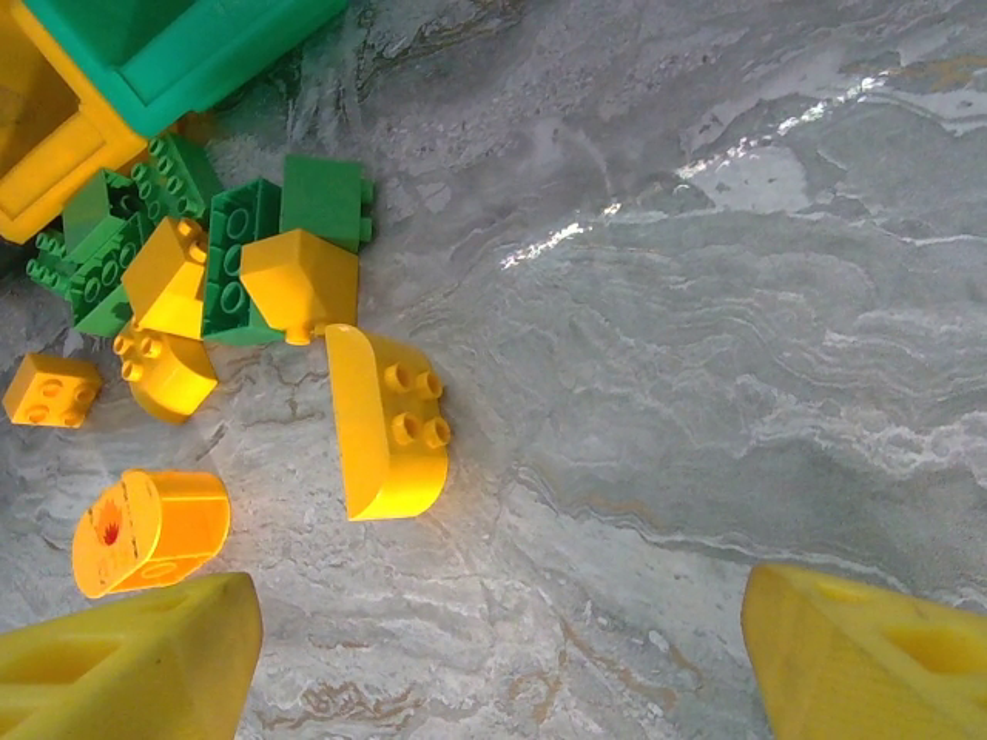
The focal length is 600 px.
Q1. Using a heat-style depth colormap where near is light and far is dark, would the yellow quarter-round brick seen at (383, 430) or the small square yellow brick seen at (53, 389) be the lighter patch? Answer the small square yellow brick seen at (53, 389) or the yellow quarter-round brick seen at (383, 430).
A1. The yellow quarter-round brick

Q2. With +z pointing forward from the camera, does the small square yellow brick seen at (53, 389) have the greater z coordinate compared with the grey marbled worktop seen at (741, 307)?
A2. Yes

Q3. If a detector's box for the small square yellow brick seen at (53, 389) landed squarely on the yellow quarter-round brick seen at (383, 430), is the box displaced to the right or left of where it belongs?
A3. Right

Q4. From the camera's view, a person staring at the grey marbled worktop seen at (741, 307) hears 'look at the small square yellow brick seen at (53, 389)'. Which way do they turn, right or left?
A4. Left

Q5. If you extend the line from the yellow quarter-round brick seen at (383, 430) through the grey marbled worktop seen at (741, 307) beyond the grey marbled worktop seen at (741, 307), does it keep heading left or right horizontally?
A5. Right

